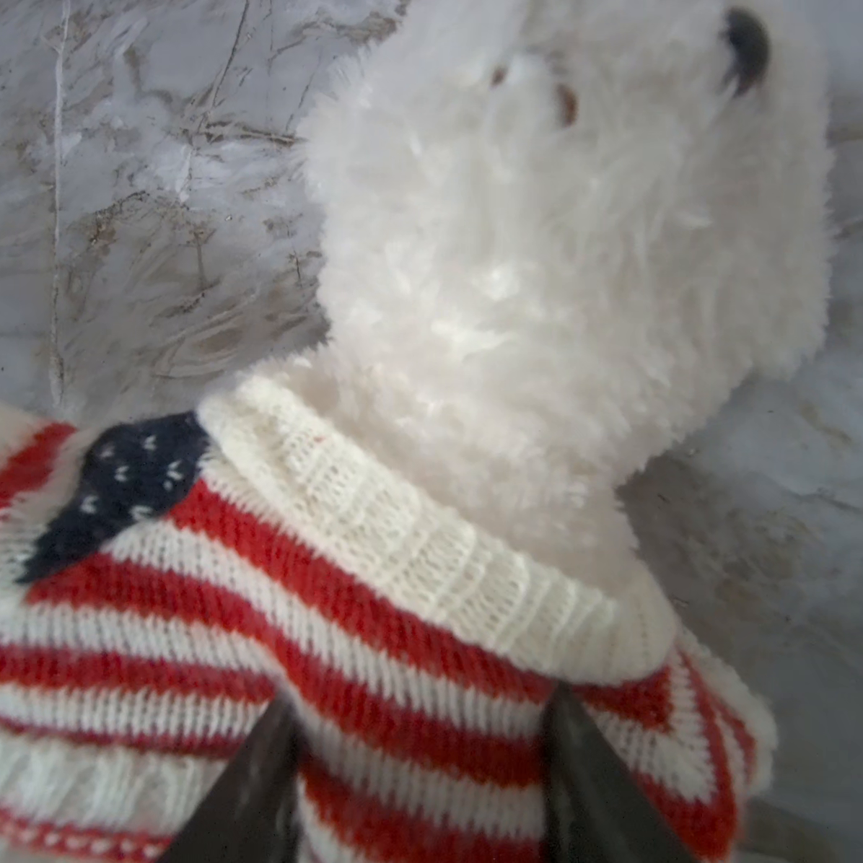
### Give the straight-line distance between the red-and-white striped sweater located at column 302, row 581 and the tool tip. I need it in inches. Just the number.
1.4

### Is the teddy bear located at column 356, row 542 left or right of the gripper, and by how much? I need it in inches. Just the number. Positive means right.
-0.4

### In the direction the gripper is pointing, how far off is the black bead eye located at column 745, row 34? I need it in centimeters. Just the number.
3.3

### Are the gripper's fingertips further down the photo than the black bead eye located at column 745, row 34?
yes

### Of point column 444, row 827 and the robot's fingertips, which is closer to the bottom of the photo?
point column 444, row 827

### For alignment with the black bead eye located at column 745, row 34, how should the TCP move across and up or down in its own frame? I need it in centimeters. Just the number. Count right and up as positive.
[+5.2, +10.5]

